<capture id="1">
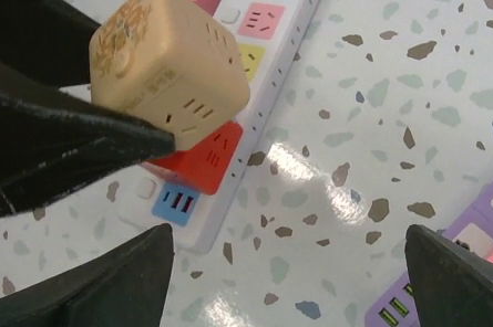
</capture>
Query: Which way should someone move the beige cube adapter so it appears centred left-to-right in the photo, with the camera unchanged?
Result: right
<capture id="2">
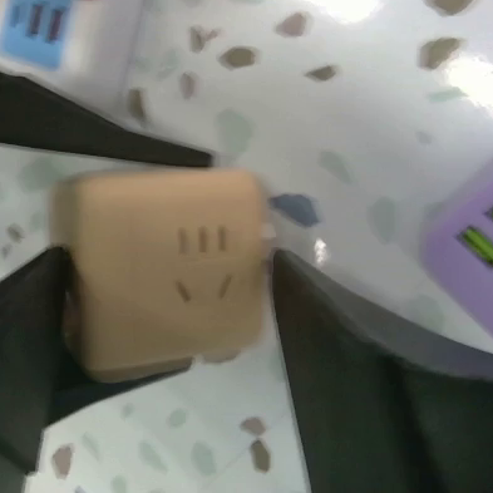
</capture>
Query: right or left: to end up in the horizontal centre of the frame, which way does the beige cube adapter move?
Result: right
